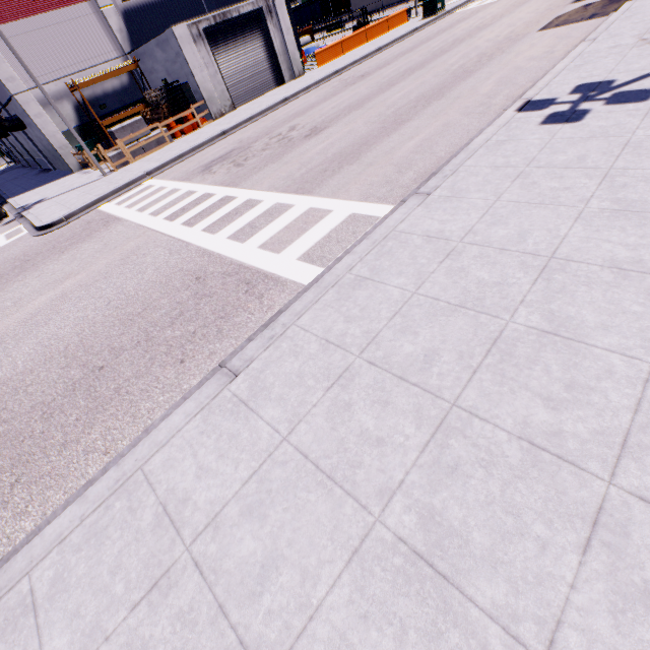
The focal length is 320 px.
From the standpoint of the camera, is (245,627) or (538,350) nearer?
(245,627)

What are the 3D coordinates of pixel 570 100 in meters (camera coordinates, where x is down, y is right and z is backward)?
(-5.29, 5.77, -7.64)

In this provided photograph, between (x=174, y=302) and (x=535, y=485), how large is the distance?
673cm

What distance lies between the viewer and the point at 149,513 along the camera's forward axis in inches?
133

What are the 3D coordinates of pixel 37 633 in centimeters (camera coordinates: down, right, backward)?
(275, -256, -289)

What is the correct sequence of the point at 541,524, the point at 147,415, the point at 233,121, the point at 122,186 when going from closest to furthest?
1. the point at 541,524
2. the point at 147,415
3. the point at 122,186
4. the point at 233,121

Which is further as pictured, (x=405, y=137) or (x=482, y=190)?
(x=405, y=137)

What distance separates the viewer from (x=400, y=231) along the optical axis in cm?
579

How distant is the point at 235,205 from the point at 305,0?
301ft

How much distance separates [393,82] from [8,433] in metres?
18.9

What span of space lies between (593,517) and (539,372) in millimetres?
1292

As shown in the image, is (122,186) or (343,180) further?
(122,186)

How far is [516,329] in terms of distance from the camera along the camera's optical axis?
12.0 feet

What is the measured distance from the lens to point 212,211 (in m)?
10.1

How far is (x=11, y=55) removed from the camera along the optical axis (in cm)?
2006

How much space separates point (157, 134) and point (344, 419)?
76.8 ft

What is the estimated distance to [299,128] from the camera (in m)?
14.6

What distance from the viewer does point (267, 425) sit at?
3732 millimetres

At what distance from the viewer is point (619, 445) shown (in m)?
2.63

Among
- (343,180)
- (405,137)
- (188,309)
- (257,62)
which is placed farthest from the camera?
(257,62)

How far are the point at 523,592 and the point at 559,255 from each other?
3.84 m

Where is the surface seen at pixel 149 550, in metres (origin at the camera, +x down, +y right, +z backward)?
(2.17, -1.68, -3.12)

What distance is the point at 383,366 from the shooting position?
3.84 meters
